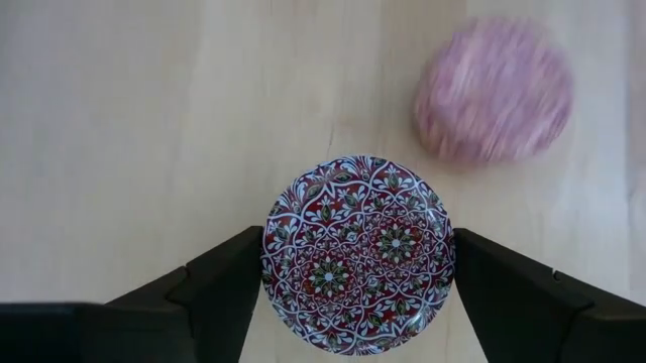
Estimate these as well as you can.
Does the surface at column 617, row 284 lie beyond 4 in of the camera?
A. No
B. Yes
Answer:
B
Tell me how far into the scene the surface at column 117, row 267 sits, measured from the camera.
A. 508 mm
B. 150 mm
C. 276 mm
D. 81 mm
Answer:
B
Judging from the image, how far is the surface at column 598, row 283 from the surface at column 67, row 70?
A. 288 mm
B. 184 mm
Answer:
A
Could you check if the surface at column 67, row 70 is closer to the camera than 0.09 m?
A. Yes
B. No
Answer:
B
